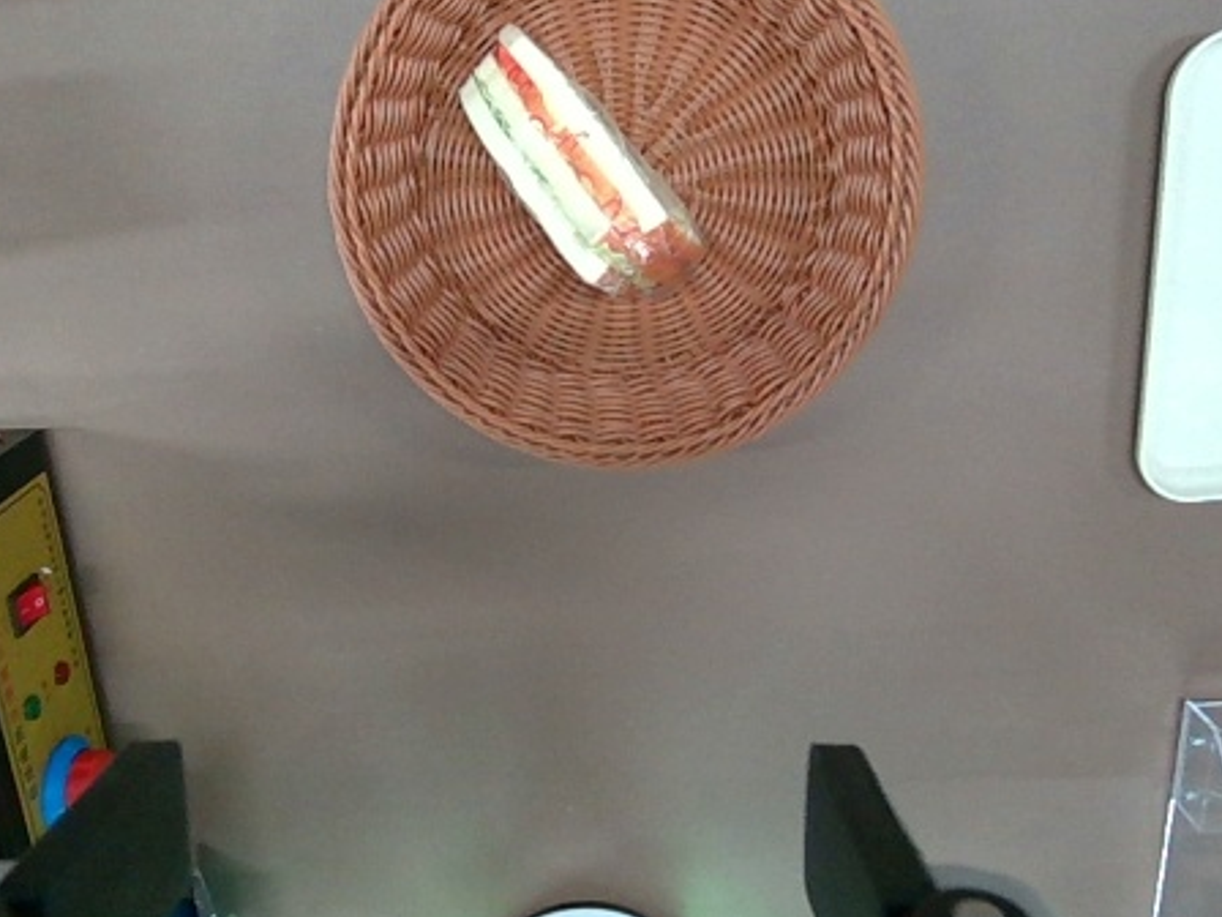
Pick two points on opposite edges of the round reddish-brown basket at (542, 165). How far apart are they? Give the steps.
Real span ≈ 28.9 cm
Endpoints: (331, 165), (920, 165)
Span in the image = 920 − 331 = 589 px
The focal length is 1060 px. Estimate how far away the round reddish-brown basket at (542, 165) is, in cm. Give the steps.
Distance = focal length × real span / span in the image = 1060 × 28.9 / 589 = 52.0 cm
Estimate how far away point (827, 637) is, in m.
0.664
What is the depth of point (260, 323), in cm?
60.4
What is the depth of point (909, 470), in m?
0.628
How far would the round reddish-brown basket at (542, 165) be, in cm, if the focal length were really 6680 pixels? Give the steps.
Distance = focal length × real span / span in the image = 6680 × 28.9 / 589 = 327.8 cm
